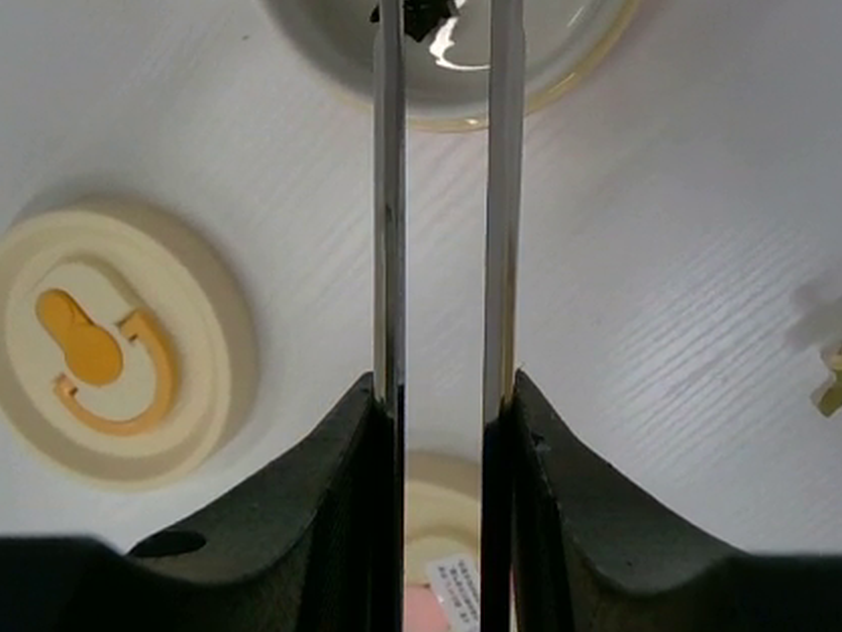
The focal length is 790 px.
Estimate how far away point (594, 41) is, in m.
0.20
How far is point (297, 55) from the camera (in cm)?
21.5
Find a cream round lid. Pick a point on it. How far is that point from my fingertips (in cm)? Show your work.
Where the fingertips would meet: at (444, 380), depth ≈ 14.9 cm
Cream round lid: at (108, 318), depth ≈ 29.5 cm
Forward = object depth − fingertip depth = 29.5 − 14.9 = 14.6 cm
Right of the fingertips ≈ -13.0 cm
Down from the fingertips ≈ -0.3 cm
Distance = √(forward² + right² + down²) = √(14.6² + (-13.0)² + (-0.3)²) = 19.6 cm
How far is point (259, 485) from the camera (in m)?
0.09
